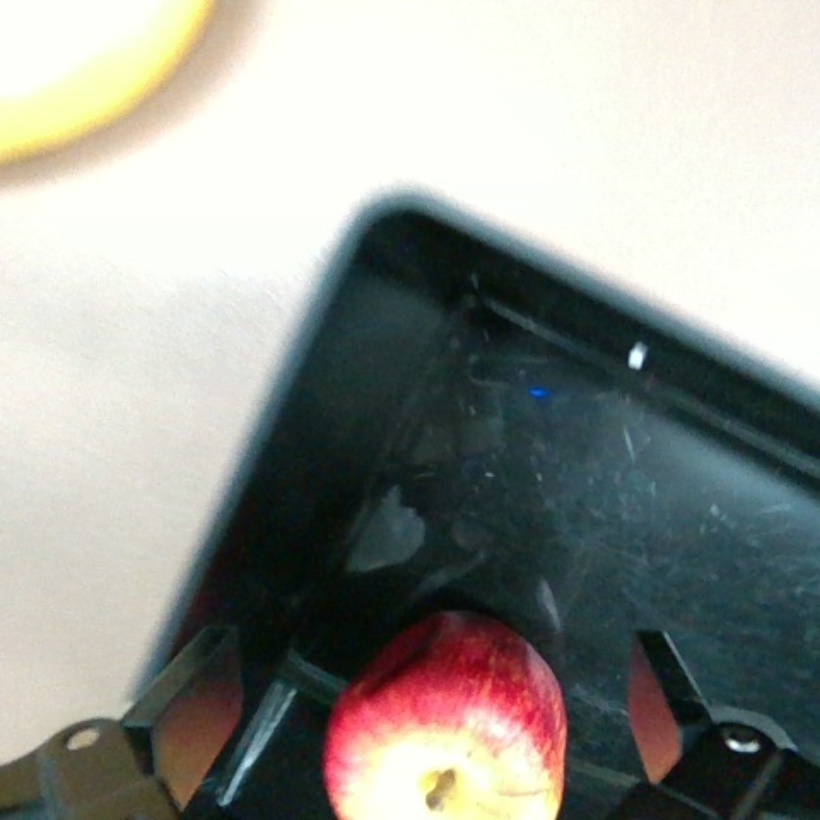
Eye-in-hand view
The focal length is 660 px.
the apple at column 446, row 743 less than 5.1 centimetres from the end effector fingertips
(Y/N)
Y

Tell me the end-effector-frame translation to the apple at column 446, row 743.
0.2 centimetres to the right, 2.4 centimetres down and 0.6 centimetres forward

